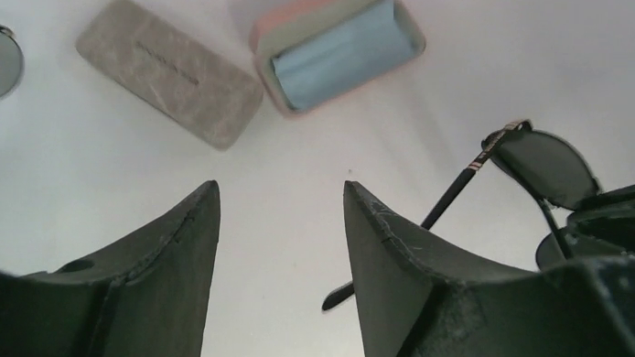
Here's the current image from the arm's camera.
Say which of the lid near (304, 17) and the light blue cloth near (365, 47) is closer to the gripper's fingertips.
Answer: lid
Tell me how much farther the gripper must advance to line up with the grey case near (168, 70). In millimeters, please.
Answer: 183
What lateral correction lines the TCP up with the grey case near (168, 70), in millimeters?
Answer: 98 left
